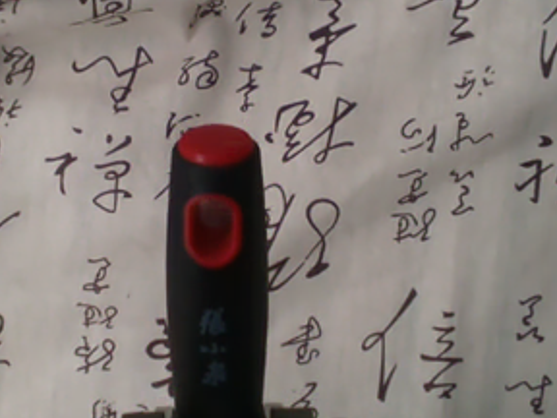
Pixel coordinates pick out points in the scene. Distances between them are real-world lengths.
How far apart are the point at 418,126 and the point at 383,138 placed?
0.053 ft

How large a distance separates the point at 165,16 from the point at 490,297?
0.192 m

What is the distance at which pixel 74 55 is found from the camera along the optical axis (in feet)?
1.379

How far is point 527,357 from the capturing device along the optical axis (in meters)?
0.394

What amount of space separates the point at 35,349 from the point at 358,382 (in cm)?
15.5

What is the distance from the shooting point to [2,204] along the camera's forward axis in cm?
42.1

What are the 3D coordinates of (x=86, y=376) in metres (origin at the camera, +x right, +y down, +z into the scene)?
(-0.092, 0.080, 0.417)

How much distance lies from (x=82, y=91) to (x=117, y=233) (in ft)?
0.232

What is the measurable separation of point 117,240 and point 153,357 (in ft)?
0.189

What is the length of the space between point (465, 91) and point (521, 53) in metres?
0.029

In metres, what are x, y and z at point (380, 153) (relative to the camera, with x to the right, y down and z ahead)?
(0.045, -0.025, 0.394)

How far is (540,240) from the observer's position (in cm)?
39.3

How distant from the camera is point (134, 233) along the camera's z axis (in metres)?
0.414

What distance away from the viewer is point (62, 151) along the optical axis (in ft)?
1.361

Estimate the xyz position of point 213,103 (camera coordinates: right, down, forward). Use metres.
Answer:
(-0.031, -0.050, 0.409)

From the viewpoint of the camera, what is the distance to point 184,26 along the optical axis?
1.321 feet

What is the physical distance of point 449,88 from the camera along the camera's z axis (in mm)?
392

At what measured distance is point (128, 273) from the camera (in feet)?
1.350
